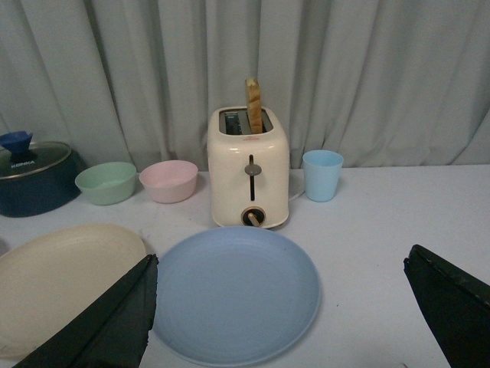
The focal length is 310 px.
Relative to where the hand is now, is the blue plate at x=239, y=291 left or right?
Answer: left
How far in front of the end effector tip, along its axis, is the blue plate at x=239, y=291 in centimetres?
Answer: 20.9
